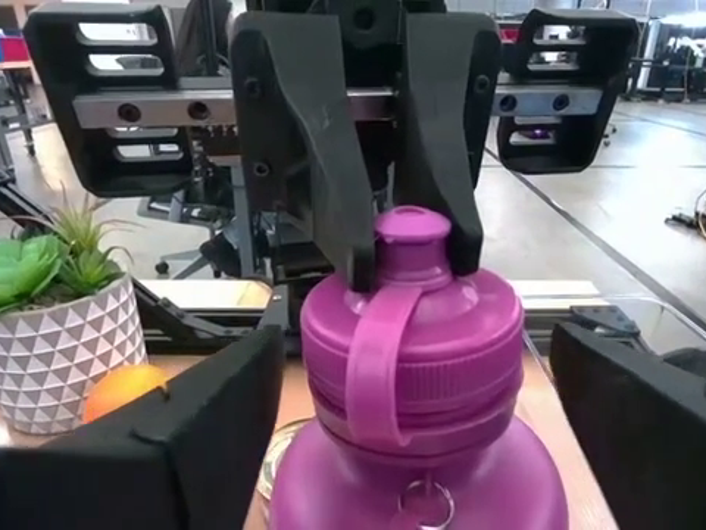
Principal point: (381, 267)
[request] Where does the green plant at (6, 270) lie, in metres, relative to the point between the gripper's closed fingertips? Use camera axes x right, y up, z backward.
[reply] (-0.319, 0.011, -0.284)
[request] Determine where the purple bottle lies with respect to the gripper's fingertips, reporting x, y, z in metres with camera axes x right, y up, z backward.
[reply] (-0.002, -0.022, 0.009)
